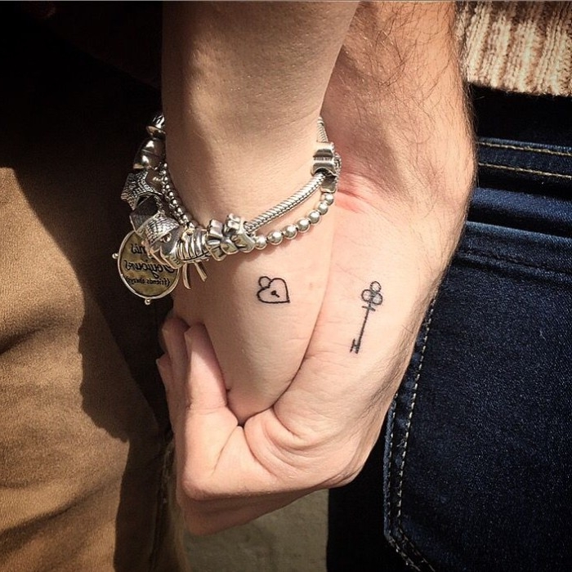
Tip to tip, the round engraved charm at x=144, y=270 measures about 2cm.
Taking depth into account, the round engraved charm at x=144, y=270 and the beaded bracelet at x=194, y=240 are 3cm apart.
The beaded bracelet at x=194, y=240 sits 24cm from the camera.
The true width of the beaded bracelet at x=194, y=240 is 7cm.
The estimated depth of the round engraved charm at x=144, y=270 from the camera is 27cm.
